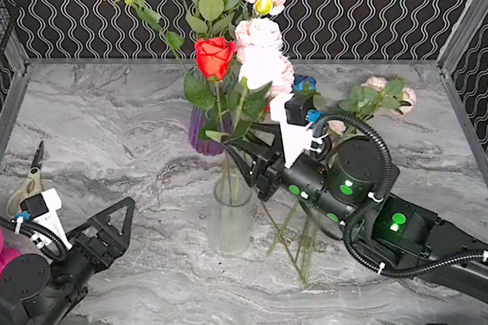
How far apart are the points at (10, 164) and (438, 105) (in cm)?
105.2
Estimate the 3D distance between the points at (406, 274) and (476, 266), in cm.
7.7
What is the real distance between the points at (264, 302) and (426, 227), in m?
0.41
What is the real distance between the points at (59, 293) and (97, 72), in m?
0.74
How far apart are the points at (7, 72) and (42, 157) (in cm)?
32.8
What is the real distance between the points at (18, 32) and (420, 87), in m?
1.07
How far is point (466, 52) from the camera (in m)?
1.19
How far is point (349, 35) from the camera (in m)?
1.20
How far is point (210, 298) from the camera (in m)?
0.84
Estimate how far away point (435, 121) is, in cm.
110.5
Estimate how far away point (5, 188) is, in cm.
98.5
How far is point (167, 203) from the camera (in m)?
0.96
